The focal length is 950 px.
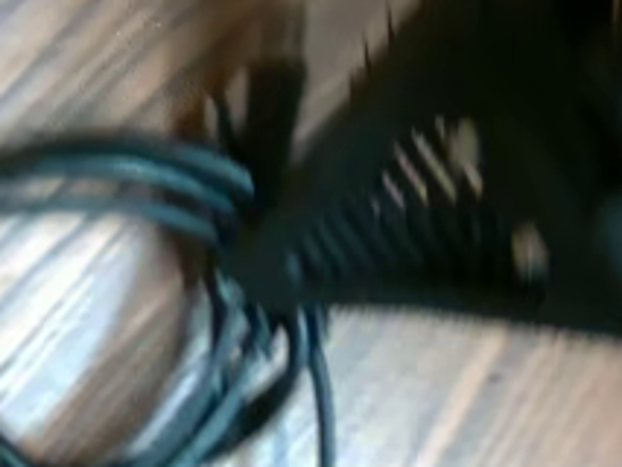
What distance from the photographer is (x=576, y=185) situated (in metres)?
0.14

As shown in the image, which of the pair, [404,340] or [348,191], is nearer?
[348,191]

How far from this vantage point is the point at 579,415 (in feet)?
1.04

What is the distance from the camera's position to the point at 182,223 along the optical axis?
22.1 centimetres

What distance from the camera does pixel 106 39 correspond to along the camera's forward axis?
0.20 metres

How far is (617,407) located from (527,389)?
47 millimetres

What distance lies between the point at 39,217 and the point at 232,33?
2.42 inches

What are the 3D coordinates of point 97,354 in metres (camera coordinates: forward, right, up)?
(0.214, -0.049, -0.028)

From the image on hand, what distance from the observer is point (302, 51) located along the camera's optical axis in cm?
23.3

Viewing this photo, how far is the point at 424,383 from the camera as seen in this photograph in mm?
275

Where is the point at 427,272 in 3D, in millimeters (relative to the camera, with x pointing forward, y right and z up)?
(171, 20, -7)

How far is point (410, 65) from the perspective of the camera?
0.14 meters

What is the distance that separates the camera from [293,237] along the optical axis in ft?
0.60

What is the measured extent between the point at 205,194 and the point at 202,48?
0.108ft

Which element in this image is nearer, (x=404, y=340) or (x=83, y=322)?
(x=83, y=322)

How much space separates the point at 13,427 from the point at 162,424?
0.04 m

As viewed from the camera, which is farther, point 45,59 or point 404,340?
point 404,340

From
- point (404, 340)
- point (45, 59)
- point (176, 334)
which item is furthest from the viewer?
point (404, 340)

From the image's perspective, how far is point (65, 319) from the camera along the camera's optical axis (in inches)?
8.19

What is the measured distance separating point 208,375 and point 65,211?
0.179ft

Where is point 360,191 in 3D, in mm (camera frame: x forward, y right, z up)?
(165, 8, 7)

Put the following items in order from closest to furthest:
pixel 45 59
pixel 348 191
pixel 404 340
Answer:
pixel 348 191
pixel 45 59
pixel 404 340

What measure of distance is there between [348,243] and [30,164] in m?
0.07
